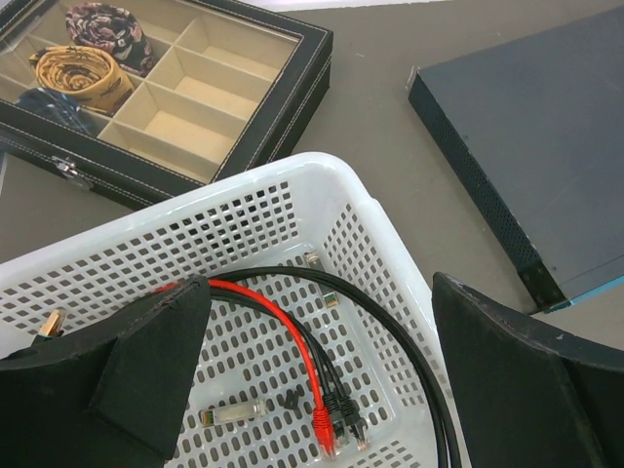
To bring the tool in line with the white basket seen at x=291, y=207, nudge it left.
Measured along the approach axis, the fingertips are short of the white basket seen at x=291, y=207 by 0.145 m.
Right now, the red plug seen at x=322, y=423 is 0.202 m from the gripper tips.
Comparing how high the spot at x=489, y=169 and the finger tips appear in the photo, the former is higher.
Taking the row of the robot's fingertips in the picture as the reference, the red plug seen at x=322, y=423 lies below it.
